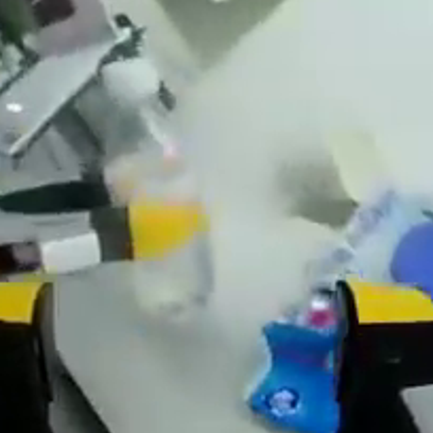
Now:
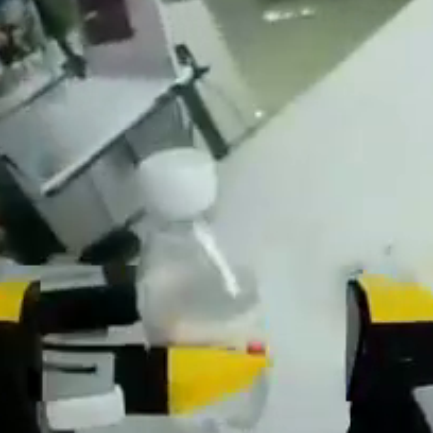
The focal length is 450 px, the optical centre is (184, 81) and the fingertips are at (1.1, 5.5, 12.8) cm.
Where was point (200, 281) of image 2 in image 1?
[149, 155]
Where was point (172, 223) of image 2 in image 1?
[122, 108]
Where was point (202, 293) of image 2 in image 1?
[151, 164]
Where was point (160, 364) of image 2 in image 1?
[124, 220]
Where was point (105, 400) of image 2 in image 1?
[81, 242]
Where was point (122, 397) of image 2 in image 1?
[96, 243]
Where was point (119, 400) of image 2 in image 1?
[94, 245]
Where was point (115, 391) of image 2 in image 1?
[90, 236]
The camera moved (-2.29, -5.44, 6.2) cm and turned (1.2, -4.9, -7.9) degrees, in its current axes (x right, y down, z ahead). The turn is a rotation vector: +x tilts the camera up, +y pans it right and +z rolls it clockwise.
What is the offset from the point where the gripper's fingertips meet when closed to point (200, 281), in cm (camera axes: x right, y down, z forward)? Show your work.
In image 1: (149, 155)
Lens distortion: too large to triangulate
Depth by eye ~ 17.3 cm
Right of the camera ~ 0.6 cm
Down from the camera ~ 8.3 cm
Offset = (right, down, depth) - fingertips = (0.6, 8.3, 17.3) - (1.1, 5.5, 12.8) = (-0.5, 2.8, 4.5) cm
Would closing now pinch that exact spot? no
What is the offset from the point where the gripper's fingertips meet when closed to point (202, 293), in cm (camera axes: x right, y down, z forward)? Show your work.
In image 1: (151, 164)
Lens distortion: too large to triangulate
Depth by eye ~ 17.1 cm
Right of the camera ~ 0.7 cm
Down from the camera ~ 8.8 cm
Offset = (right, down, depth) - fingertips = (0.7, 8.8, 17.1) - (1.1, 5.5, 12.8) = (-0.4, 3.3, 4.3) cm
Would closing now pinch that exact spot? no
